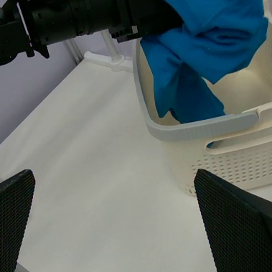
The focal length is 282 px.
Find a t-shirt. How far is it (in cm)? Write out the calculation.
Position in the image: (207, 29)
Endpoints: (145, 56), (267, 27)
Size in the image = sqrt((267 - 145)**2 + (56 - 27)**2) = 125 px
True size ~ 15.7 cm
Distance = focal length * true size / size in the image = 282 * 15.7 / 125 = 35.4 cm
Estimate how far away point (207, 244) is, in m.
0.44
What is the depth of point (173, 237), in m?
0.47
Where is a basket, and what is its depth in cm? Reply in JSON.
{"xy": [257, 144], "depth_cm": 38.1}
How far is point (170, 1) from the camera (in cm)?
35.6
